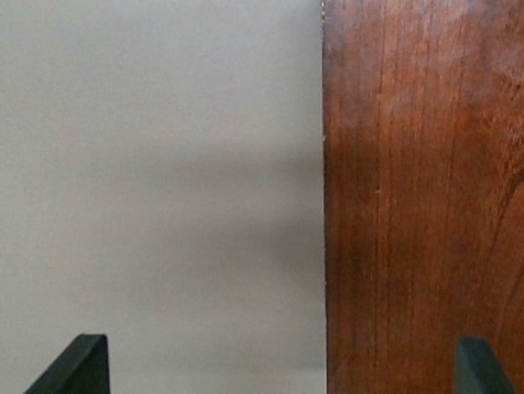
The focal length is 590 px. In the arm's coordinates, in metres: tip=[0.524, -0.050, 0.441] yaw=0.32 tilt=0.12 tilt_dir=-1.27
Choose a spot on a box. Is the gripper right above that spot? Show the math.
Box: pixel (514, 198)
Spot straight below the gripper: (310, 97)
Offset right in the picture ≈ 0.142 m
Offset up in the picture ≈ -0.041 m
Picture right, in the arm's axes = (cos(yaw), sin(yaw)) = (cos(0.32), sin(0.32)) = (0.949, 0.315)
Picture up, in the arm's axes = (-sin(yaw), cos(yaw)) = (-0.315, 0.949)
Move = offset right × picture right + offset up × picture up = 0.142 × (0.949, 0.315) + (-0.041) × (-0.315, 0.949) = (0.148, 0.006) m
Target = tip + move = (0.524, -0.050) + (0.148, 0.006) = (0.672, -0.044) m
Distance to move = √(0.148² + 0.006²) = 0.148 m
Lined up (within 0.02 m)? 0.148 ≥ 0.02, so no
